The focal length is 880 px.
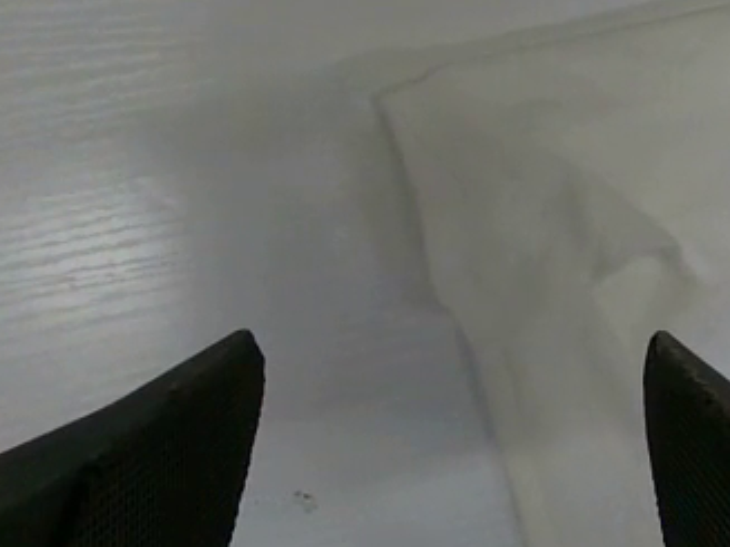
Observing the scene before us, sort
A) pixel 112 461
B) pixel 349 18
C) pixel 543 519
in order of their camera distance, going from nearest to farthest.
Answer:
1. pixel 112 461
2. pixel 349 18
3. pixel 543 519

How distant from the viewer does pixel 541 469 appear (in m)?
0.258

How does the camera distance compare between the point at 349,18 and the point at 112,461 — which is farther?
the point at 349,18

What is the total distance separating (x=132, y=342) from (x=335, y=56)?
93 millimetres

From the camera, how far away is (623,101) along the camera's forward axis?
0.245 metres

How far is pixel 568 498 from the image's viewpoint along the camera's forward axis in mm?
260

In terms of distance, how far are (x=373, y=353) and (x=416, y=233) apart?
3.6cm

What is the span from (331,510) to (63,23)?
0.486 ft

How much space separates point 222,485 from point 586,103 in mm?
162

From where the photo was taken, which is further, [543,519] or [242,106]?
[543,519]

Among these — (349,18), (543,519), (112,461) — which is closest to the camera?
(112,461)

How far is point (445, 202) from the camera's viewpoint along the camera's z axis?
0.803 ft

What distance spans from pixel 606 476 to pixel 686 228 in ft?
0.258

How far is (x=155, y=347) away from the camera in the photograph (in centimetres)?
24.4

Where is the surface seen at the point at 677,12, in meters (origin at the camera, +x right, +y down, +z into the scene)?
(0.090, -0.076, 0.243)

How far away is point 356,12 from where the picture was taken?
0.236 metres

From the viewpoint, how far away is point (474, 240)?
24.7 centimetres

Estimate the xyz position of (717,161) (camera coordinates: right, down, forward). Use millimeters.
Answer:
(105, -33, 250)

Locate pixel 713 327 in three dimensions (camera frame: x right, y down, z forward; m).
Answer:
(0.106, 0.017, 0.257)

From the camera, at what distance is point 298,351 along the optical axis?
24.7 centimetres

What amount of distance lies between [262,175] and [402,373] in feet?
0.222

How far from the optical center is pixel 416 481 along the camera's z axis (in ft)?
0.838
